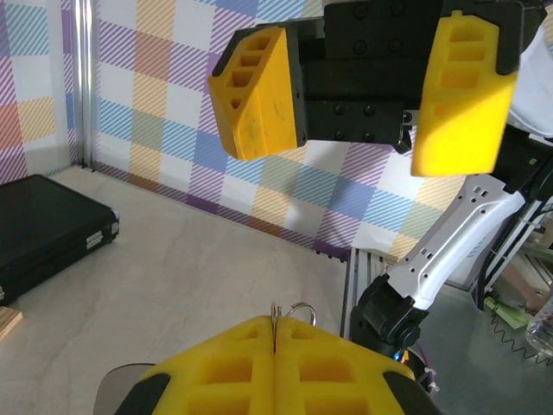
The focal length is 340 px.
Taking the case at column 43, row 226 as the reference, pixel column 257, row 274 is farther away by 0.136 metres.
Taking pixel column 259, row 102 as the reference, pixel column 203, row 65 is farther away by 0.614 metres.
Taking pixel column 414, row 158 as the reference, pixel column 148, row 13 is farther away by 0.624 metres.
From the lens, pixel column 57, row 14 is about 0.703 metres away.
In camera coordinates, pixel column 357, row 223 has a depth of 0.816 metres.
